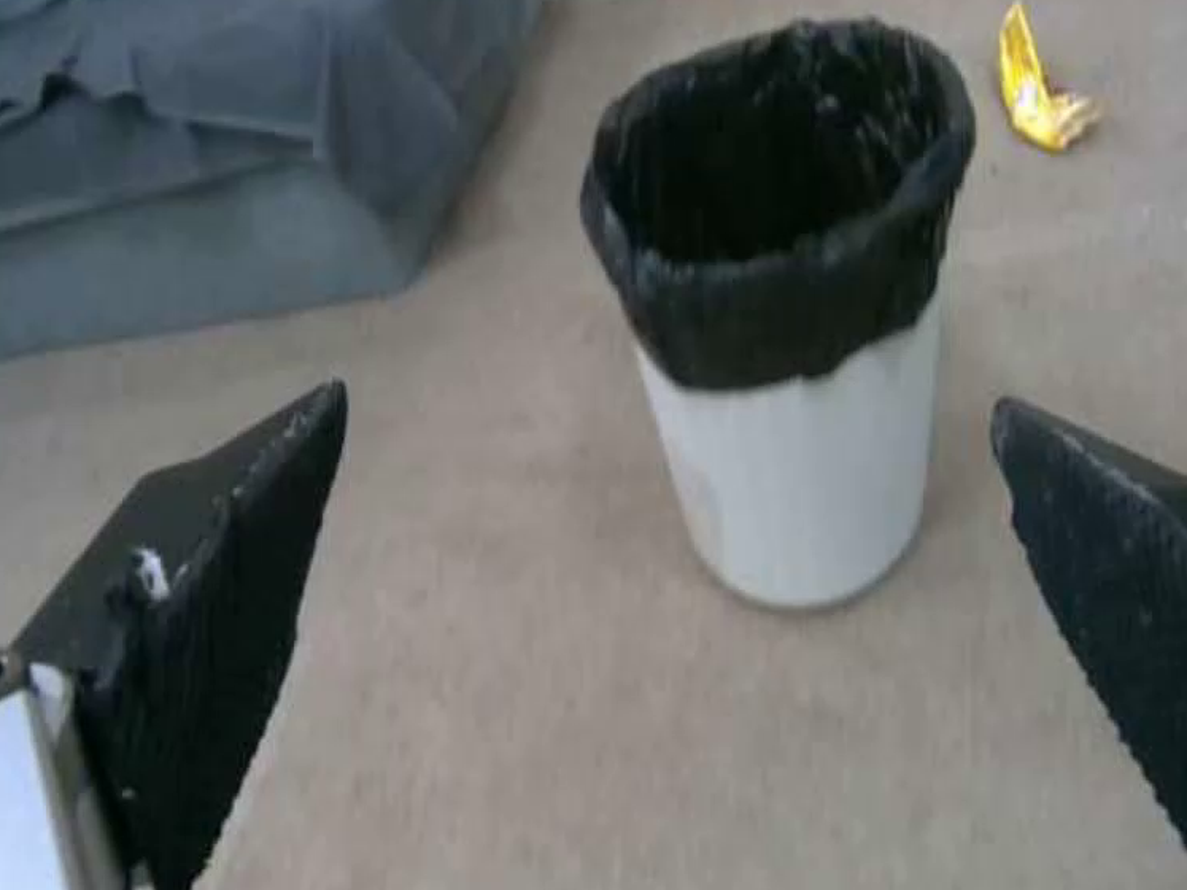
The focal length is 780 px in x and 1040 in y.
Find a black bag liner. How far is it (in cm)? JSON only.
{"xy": [773, 183], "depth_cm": 60.6}
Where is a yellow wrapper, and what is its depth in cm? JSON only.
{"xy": [1054, 119], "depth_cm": 80.6}
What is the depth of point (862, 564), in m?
0.534
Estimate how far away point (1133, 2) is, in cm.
93.9
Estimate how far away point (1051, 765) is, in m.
0.465
